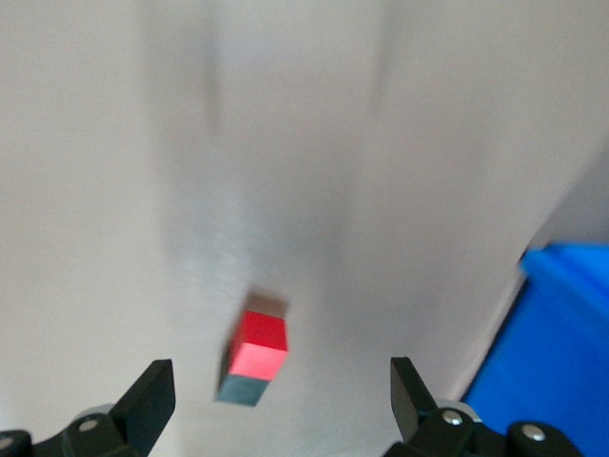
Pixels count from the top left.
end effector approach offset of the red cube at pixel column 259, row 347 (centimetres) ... 10.3
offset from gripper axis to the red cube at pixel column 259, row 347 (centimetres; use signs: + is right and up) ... [-2.3, -3.9]
